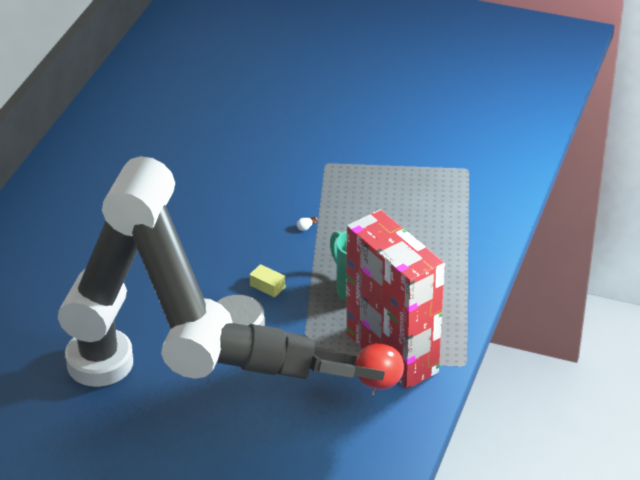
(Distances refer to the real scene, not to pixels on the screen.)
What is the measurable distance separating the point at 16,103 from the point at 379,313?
80.1 cm

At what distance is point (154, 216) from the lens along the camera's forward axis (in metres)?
2.278

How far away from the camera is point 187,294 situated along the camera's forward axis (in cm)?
229.9

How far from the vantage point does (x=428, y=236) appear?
2.785 metres

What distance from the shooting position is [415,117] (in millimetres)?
3040

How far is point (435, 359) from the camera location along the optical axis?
2517 mm

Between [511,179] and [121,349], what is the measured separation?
2.547 ft

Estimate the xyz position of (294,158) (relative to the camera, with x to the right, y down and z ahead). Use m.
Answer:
(-0.045, -0.143, 2.950)

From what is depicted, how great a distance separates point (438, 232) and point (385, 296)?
0.367 meters

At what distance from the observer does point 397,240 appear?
243.7 centimetres

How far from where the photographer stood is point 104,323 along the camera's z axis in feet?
7.998

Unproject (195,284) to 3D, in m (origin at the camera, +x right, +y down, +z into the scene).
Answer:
(-0.172, 0.061, 2.313)

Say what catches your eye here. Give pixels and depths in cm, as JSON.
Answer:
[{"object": "box", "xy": [394, 294], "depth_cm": 242.8}]

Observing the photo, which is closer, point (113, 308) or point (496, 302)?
point (113, 308)

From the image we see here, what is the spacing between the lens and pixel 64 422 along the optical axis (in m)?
2.470

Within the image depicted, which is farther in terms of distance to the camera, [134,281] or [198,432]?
[134,281]

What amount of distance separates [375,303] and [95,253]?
421 millimetres
